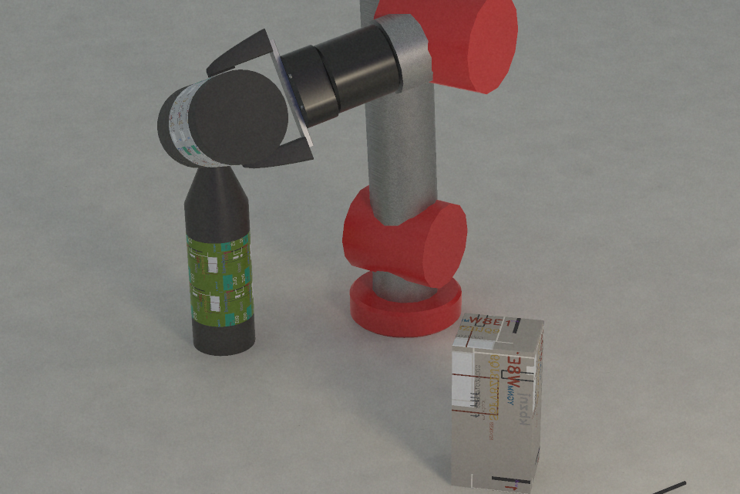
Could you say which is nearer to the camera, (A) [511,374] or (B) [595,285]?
(A) [511,374]

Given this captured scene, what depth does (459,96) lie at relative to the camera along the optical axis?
2.870m

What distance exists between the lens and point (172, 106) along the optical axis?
174.7 centimetres

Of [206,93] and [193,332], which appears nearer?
[206,93]

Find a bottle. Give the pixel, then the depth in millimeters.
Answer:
[220, 262], 2038 millimeters

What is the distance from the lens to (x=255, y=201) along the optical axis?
8.202 feet

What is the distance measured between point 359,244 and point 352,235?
1.5 cm

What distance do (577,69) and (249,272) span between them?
1.092 m

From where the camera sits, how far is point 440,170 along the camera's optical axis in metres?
2.592

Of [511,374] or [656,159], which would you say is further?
[656,159]

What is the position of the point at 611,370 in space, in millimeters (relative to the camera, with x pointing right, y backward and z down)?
(285, -2048, 145)

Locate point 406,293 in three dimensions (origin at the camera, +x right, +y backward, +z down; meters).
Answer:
(0.045, -2.129, 0.057)

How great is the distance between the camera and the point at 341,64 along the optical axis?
175.8 cm

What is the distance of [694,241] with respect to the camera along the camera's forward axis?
92.85 inches

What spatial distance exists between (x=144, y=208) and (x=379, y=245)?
0.512 m

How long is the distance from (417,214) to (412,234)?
0.086 ft

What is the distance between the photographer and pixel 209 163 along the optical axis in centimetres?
169.2

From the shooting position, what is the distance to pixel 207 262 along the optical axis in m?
2.039
